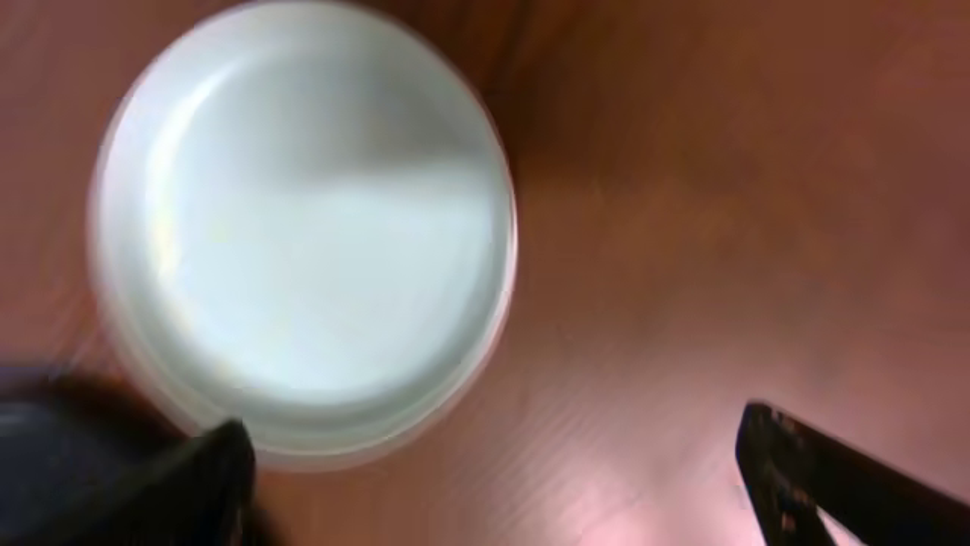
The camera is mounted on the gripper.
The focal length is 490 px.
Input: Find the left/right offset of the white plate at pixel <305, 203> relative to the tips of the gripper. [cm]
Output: 8.3 to the left
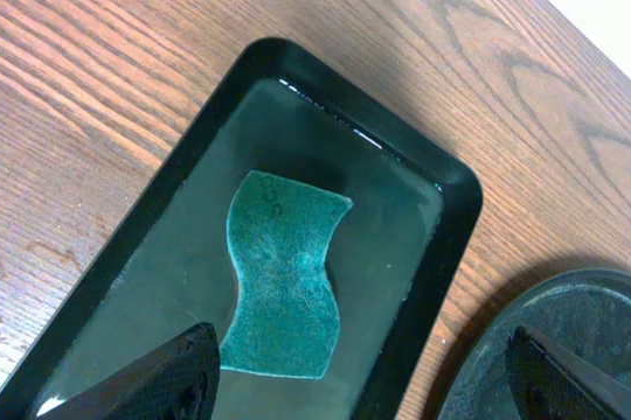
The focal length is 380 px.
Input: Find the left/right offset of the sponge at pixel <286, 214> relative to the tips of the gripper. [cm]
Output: 4.5 to the left
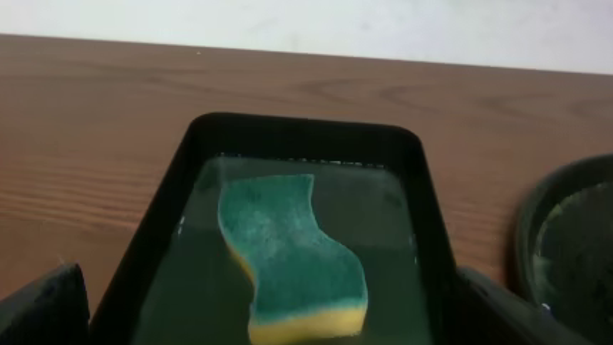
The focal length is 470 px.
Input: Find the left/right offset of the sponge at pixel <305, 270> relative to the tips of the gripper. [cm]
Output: 2.3 to the right
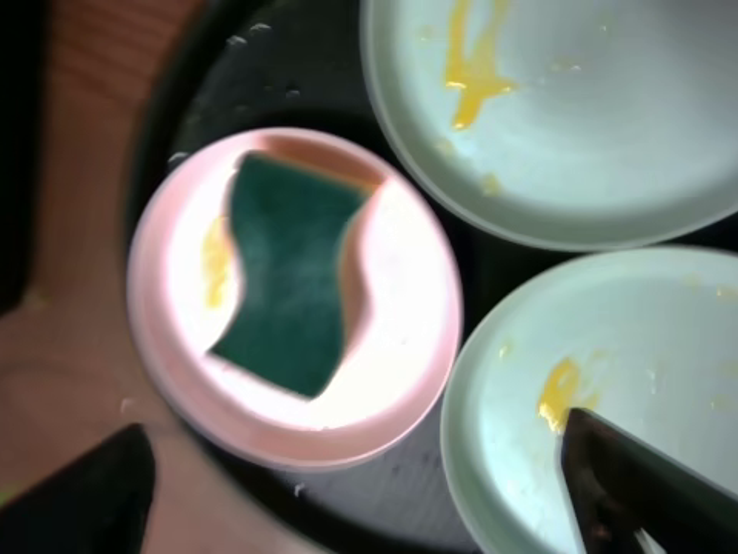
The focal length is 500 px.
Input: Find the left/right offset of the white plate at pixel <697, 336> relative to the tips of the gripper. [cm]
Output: 15.8 to the right
